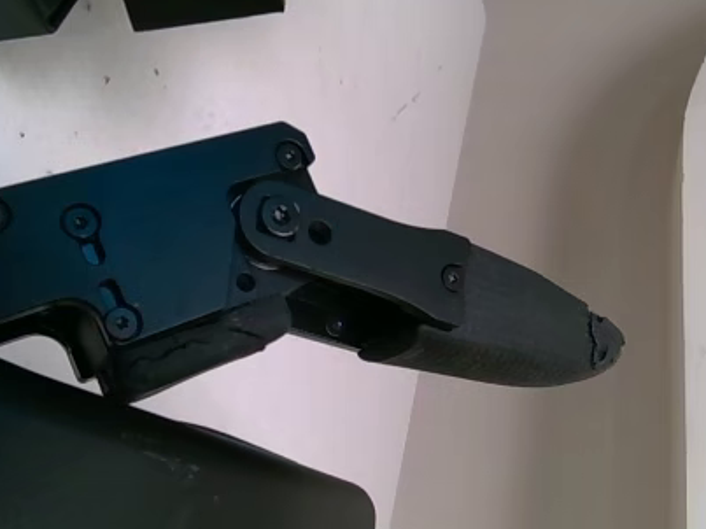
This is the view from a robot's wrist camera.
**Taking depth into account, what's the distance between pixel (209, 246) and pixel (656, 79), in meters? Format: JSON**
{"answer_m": 0.85}

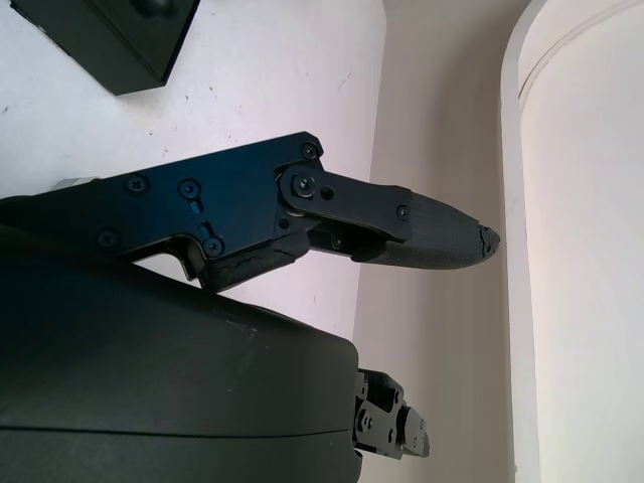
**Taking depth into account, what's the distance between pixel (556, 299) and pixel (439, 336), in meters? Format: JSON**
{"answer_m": 0.21}

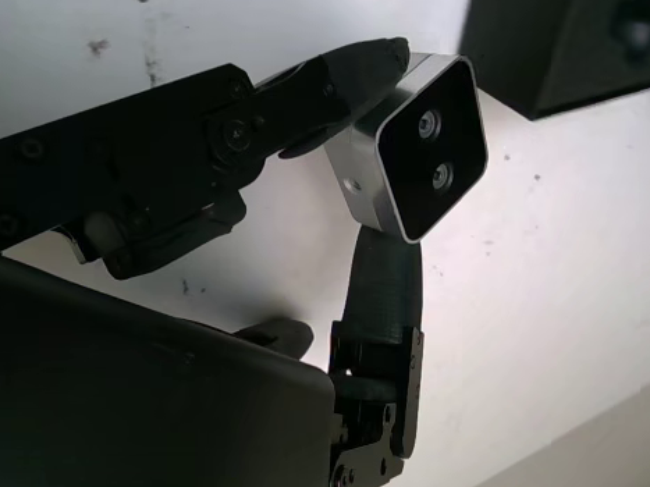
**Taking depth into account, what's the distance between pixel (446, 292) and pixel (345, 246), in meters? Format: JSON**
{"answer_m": 0.09}

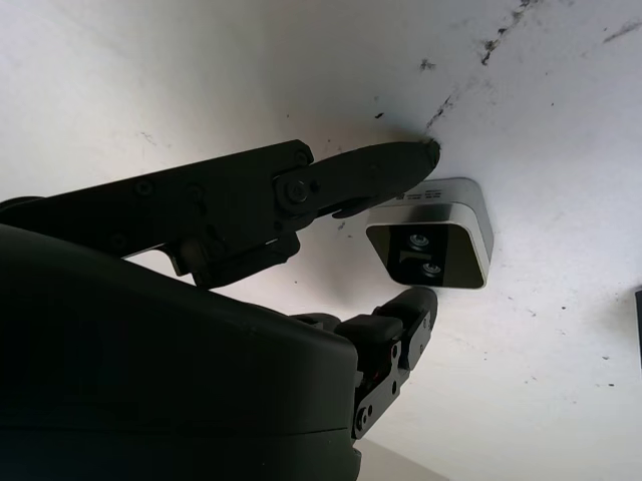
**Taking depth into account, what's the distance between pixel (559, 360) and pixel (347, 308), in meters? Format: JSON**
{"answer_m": 0.13}

